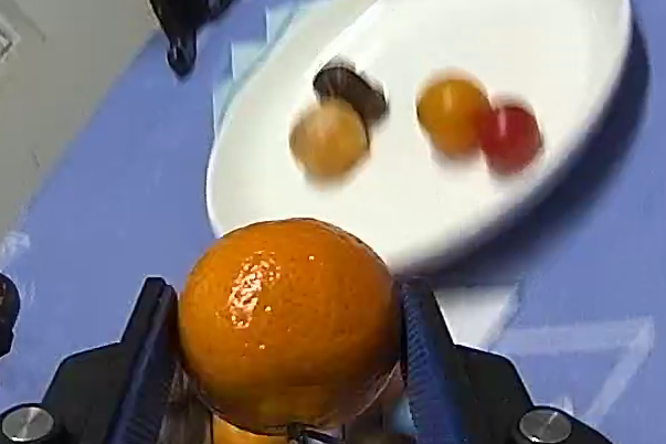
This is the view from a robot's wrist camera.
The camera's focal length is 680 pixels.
When the white plate at (520, 8) is moved over to the tangerine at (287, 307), does it end up farther from the camera or closer to it? -> Closer
Toward which side of the frame must the white plate at (520, 8) be moved to get to the tangerine? Say left or right. -> Left
Would the gripper, opening to 6.6 centimetres, be too small for the tangerine? -> No
Which direction on screen, down or up, brings the white plate at (520, 8) to the tangerine? -> Down
